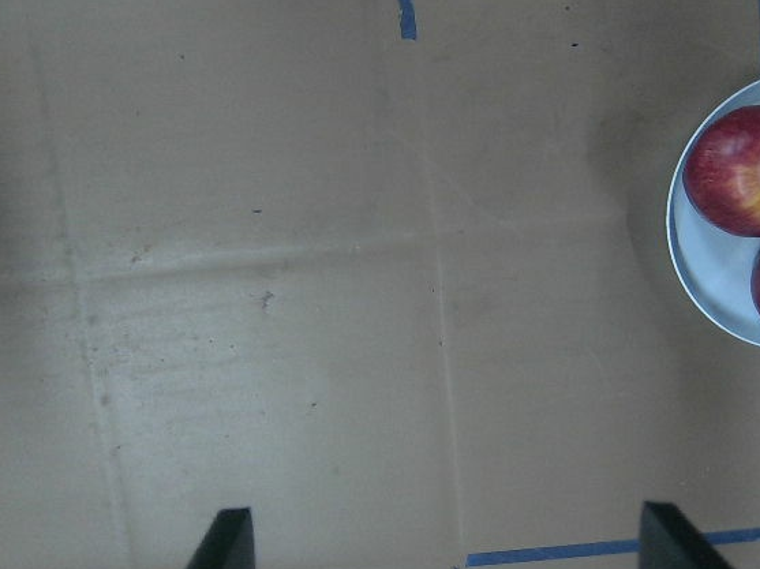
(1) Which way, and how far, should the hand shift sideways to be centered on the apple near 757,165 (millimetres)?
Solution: 192 millimetres to the right to line up with the apple near 757,165.
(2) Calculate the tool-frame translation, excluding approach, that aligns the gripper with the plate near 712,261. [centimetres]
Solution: Aligning the claw with the plate near 712,261 in the gripper's own frame takes 20.1 centimetres to the right and 5.2 centimetres up.
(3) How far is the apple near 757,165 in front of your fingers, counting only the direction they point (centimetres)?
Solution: Roughly 21.2 centimetres ahead of the tips.
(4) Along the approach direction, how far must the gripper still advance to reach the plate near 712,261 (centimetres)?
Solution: About 27.8 centimetres along the axis.
